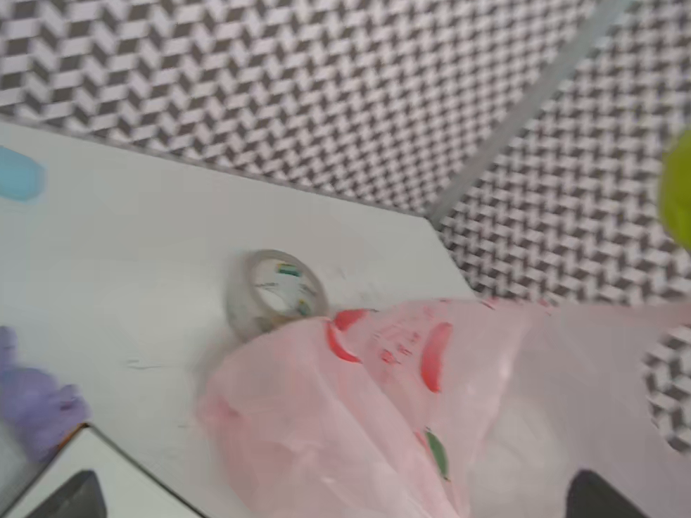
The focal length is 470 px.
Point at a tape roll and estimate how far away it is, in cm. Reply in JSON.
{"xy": [262, 302], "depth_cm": 47.5}
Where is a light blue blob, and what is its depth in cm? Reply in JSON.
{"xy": [3, 170], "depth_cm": 44.5}
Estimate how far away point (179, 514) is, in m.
0.344
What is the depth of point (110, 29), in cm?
52.0
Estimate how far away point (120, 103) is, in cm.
58.2
